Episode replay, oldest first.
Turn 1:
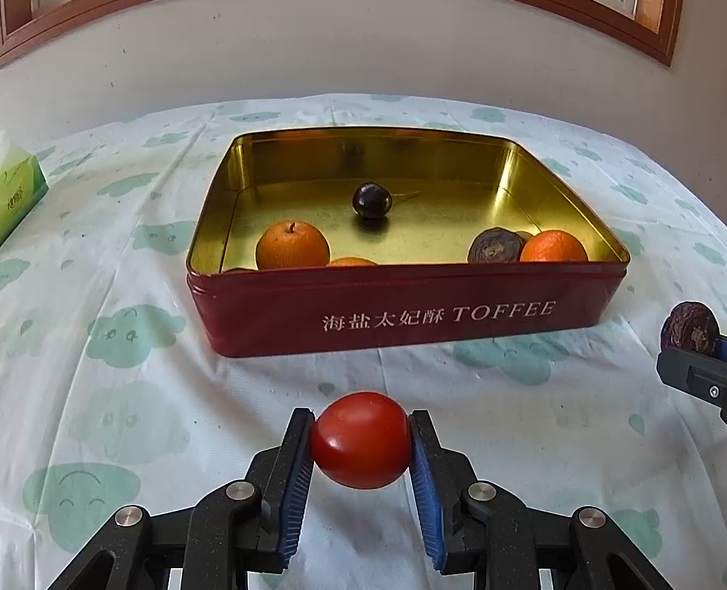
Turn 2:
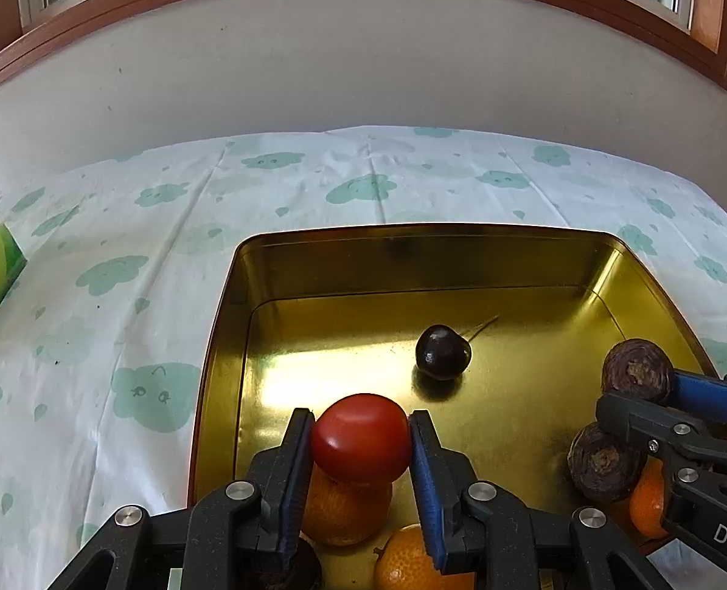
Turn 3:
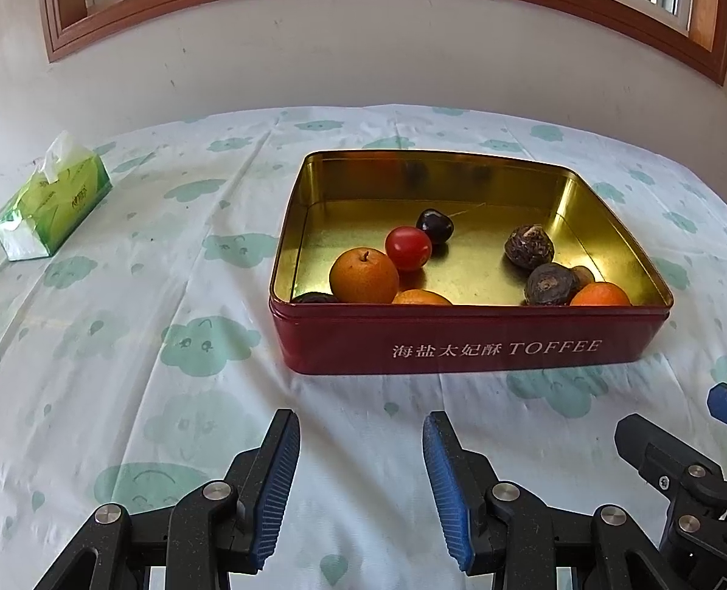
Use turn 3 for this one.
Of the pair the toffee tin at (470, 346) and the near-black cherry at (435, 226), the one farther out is the near-black cherry.
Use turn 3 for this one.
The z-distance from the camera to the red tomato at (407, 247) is 24.3 centimeters.
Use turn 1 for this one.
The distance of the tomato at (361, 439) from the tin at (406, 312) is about 8.1 centimeters.
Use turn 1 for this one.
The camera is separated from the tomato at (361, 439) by 9.8 centimeters.
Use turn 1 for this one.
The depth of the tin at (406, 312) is 17.0 centimeters.
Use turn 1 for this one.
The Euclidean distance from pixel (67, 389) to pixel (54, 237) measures 18.9 centimeters.
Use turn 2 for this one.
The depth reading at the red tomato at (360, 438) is 9.8 centimeters.
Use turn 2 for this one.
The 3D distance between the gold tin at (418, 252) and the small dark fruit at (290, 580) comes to 17.3 centimeters.
